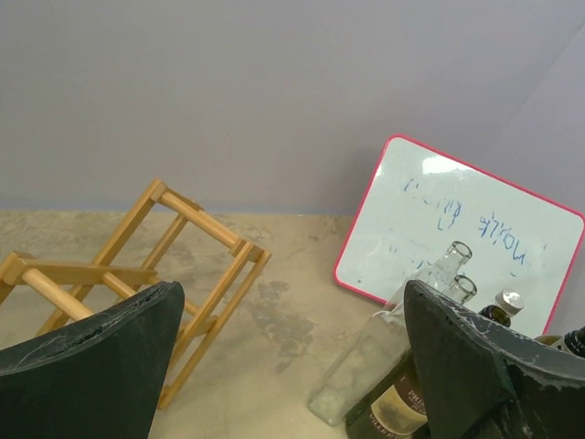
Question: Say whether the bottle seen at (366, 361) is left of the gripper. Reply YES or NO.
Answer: NO

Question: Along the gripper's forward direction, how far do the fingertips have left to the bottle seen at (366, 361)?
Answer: 10.9 cm

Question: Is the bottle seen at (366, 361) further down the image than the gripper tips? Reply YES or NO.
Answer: YES

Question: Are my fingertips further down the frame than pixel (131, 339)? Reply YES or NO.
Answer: NO

